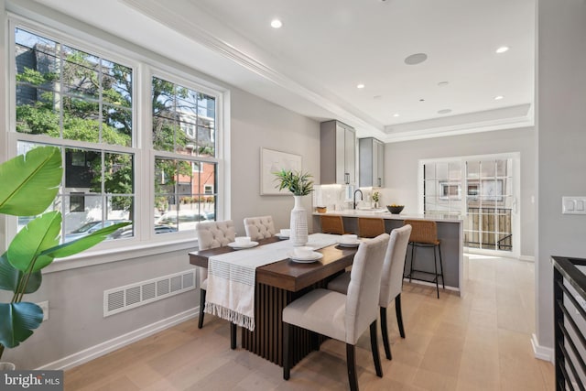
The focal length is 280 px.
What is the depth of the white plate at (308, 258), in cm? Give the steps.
Endpoints: (289, 259), (322, 255)
Actual size ≈ 25.0 cm
Size in pixels = √((322 − 289)² + (259 − 255)²) = 33 px
Depth = focal length × actual size / size in pixels = 280 × 25.0 / 33 = 212.1 cm
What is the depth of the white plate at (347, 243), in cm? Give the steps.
Endpoints: (337, 245), (359, 243)
Actual size ≈ 21.0 cm
Size in pixels = √((359 − 337)² + (245 − 243)²) = 22 px
Depth = focal length × actual size / size in pixels = 280 × 21.0 / 22 = 267.3 cm
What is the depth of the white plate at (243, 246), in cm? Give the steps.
Endpoints: (228, 246), (258, 245)
Actual size ≈ 28.2 cm
Size in pixels = √((258 − 228)² + (246 − 245)²) = 30 px
Depth = focal length × actual size / size in pixels = 280 × 28.2 / 30 = 263.2 cm
